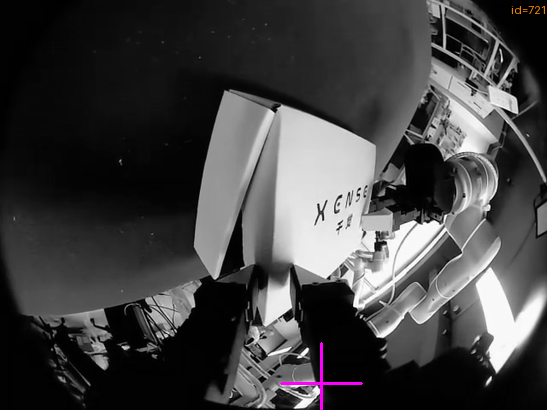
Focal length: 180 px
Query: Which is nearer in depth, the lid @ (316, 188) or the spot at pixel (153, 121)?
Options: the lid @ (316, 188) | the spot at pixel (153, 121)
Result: the spot at pixel (153, 121)
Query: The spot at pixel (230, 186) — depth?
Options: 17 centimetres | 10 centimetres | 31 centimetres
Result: 10 centimetres
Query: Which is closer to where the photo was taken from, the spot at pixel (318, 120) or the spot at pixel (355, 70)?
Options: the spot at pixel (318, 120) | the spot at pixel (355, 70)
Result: the spot at pixel (318, 120)
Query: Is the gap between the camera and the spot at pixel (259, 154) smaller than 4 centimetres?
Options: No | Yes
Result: No
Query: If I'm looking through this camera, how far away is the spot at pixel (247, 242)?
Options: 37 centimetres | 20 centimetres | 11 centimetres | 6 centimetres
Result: 11 centimetres
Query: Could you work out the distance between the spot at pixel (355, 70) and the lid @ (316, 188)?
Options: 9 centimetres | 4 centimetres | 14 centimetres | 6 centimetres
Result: 14 centimetres
